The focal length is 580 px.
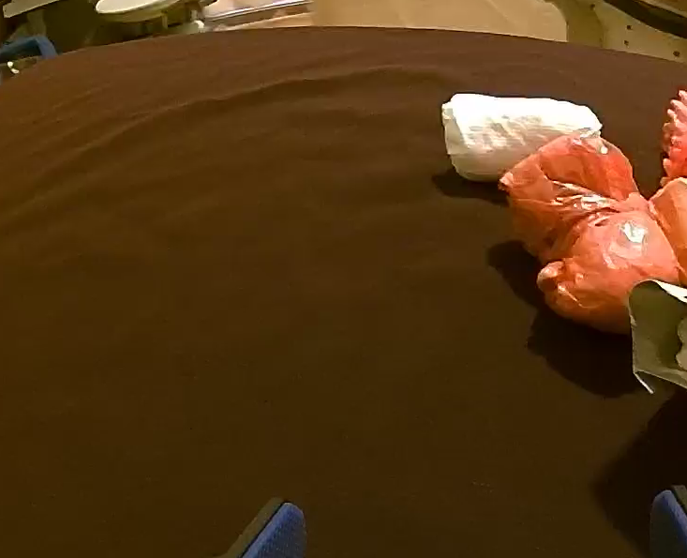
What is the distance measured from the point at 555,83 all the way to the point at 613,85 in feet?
0.13

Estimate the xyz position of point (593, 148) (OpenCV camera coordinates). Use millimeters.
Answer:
(80, -45, 173)

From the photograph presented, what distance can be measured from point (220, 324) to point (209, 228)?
0.06m

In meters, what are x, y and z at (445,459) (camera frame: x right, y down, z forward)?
(0.025, 0.046, 0.139)

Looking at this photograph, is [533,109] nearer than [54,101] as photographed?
Yes

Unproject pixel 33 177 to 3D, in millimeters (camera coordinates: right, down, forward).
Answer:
(-179, -61, 290)

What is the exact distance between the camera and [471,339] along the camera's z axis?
16.9 cm

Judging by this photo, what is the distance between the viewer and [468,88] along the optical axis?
0.32 metres

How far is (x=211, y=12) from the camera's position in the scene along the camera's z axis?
2460mm

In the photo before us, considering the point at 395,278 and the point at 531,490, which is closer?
the point at 531,490

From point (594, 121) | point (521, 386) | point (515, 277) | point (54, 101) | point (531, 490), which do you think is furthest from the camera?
point (54, 101)

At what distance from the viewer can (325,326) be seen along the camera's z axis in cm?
17.9

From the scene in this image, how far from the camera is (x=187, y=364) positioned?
0.568 ft

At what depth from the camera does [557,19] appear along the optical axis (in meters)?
0.77

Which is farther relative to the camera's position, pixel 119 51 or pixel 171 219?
pixel 119 51

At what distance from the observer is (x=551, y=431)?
0.463ft

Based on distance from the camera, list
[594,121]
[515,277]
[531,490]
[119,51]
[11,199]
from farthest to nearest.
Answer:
[119,51] > [11,199] > [594,121] > [515,277] > [531,490]

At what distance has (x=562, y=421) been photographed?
14.3cm

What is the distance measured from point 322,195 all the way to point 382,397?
0.353 feet

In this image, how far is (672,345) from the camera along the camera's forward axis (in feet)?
0.37

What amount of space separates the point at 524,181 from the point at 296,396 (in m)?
0.10

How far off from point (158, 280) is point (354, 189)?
8.8cm

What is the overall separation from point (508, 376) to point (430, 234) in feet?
0.23
